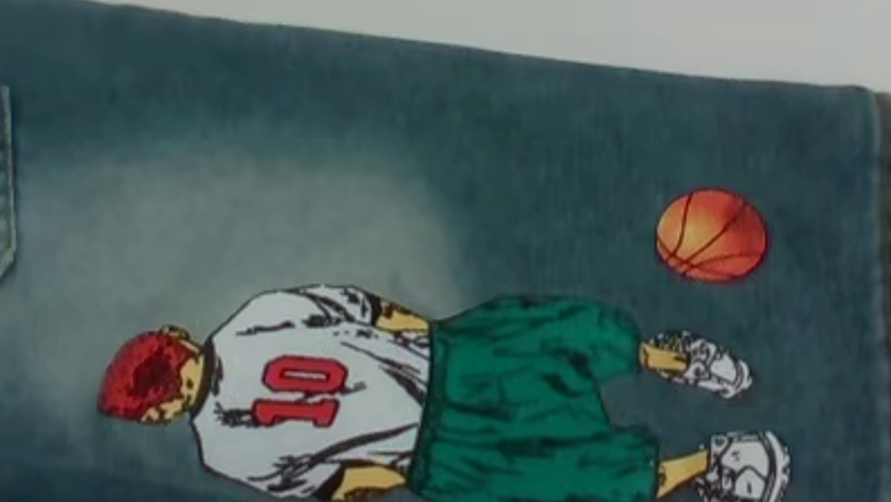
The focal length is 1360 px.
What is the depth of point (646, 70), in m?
0.378
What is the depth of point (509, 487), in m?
0.311
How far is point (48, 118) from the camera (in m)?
0.400
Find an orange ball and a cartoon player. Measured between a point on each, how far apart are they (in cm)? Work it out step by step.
Orange ball: at (712, 239), depth: about 34.3 cm
Cartoon player: at (322, 392), depth: about 33.3 cm
Offset in the image plane: about 10.4 cm
Depth offset = 34.3 - 33.3 = 1.0 cm
Total distance = sqrt(offset in the image plane^2 + depth offset^2) = sqrt(10.4^2 + 1.0^2) = 10.4 cm
